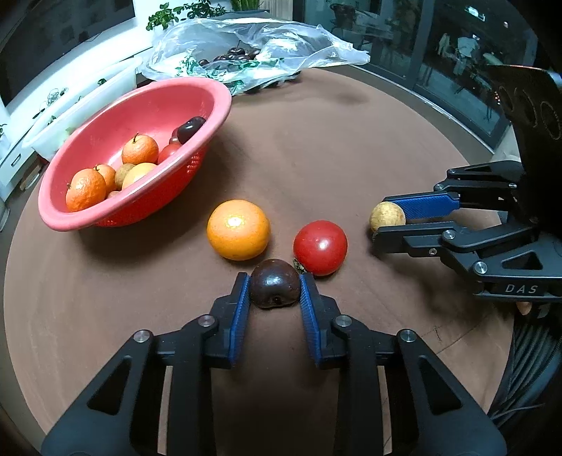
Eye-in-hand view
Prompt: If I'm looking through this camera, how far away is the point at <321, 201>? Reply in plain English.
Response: The point at <321, 201> has a depth from the camera of 6.3 inches.

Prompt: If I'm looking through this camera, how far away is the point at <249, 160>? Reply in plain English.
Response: The point at <249, 160> has a depth from the camera of 7.3 inches.

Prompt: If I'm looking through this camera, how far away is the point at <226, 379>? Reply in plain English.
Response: The point at <226, 379> has a depth from the camera of 3.8 inches.

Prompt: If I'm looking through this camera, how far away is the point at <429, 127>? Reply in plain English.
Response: The point at <429, 127> has a depth from the camera of 9.4 inches.

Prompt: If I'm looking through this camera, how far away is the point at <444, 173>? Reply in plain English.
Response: The point at <444, 173> has a depth from the camera of 7.4 inches.

